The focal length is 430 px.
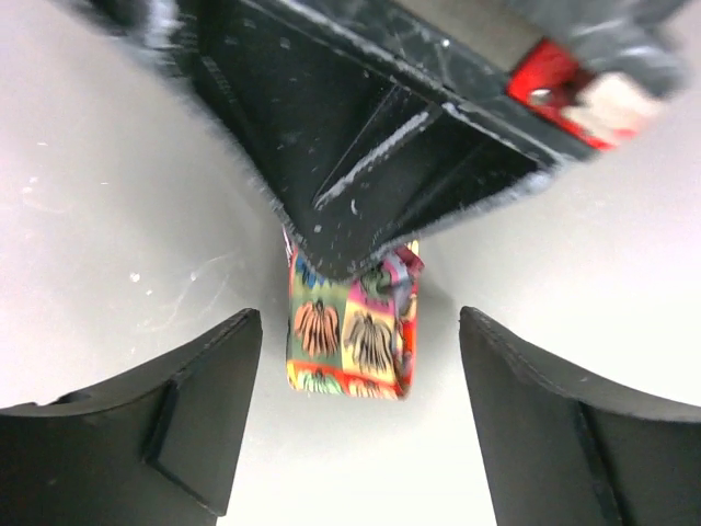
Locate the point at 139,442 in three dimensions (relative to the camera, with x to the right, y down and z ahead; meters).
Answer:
(-0.036, 0.030, 0.071)

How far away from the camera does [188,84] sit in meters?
0.070

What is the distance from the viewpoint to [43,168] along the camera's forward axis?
5.75 inches

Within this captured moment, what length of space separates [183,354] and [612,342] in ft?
0.507

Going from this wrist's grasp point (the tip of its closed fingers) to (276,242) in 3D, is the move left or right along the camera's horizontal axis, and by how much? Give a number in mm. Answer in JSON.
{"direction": "left", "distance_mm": 29}

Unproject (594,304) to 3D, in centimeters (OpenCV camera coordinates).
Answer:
(8.9, 1.5, 16.0)

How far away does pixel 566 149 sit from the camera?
0.203ft

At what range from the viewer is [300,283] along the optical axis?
5.49 inches

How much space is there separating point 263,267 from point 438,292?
0.065 meters

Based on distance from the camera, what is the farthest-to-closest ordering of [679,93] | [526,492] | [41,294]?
[41,294]
[679,93]
[526,492]

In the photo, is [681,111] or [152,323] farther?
[152,323]

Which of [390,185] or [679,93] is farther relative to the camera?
[679,93]

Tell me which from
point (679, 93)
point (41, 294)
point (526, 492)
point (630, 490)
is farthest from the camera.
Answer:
point (41, 294)

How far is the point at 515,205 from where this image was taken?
148 mm

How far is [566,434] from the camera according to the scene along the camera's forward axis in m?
0.072

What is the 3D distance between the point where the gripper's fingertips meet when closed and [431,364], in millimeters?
40

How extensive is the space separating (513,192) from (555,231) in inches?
3.35

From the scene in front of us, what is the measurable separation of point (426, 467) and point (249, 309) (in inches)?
4.12

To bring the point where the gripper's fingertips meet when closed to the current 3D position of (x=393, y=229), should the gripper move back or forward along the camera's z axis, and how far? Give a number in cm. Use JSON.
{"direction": "back", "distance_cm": 4.0}

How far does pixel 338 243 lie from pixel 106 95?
3.73 inches

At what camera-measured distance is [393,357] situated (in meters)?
0.135

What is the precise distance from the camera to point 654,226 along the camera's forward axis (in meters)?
0.150

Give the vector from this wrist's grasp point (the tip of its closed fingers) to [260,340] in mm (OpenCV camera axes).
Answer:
(-35, 8, 4)

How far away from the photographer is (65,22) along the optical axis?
0.133 meters

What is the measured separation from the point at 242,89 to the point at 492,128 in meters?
0.047

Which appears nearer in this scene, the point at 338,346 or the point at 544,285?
the point at 338,346

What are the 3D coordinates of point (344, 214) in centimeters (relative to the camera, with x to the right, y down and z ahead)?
(-0.3, -1.2, 10.6)
